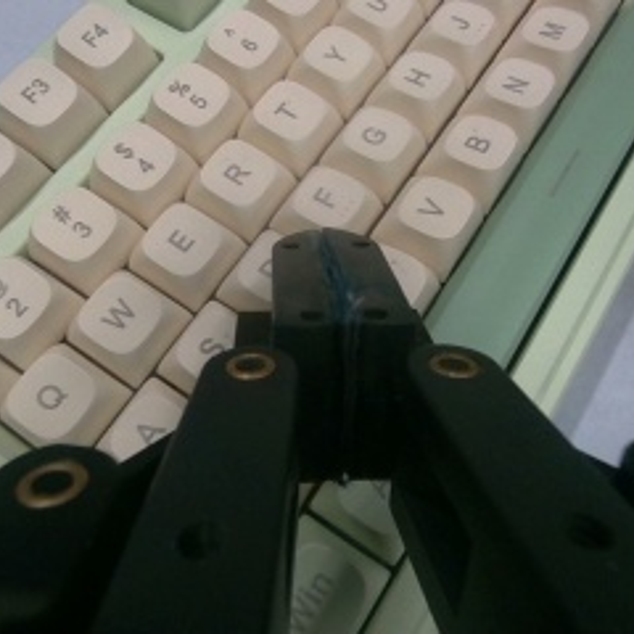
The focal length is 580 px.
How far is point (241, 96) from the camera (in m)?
0.127
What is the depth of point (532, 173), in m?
0.118
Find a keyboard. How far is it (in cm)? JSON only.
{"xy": [471, 130], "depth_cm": 12.1}
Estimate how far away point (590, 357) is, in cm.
13.0
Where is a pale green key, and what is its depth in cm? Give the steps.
Position in the image: (511, 268)
Endpoints: (531, 149), (604, 191)
Size in the image = sqrt((604 - 531)**2 + (191 - 149)**2) = 84 px
Real size ~ 1.7 cm
Distance = focal length * real size / size in the image = 580 * 1.7 / 84 = 11.7 cm
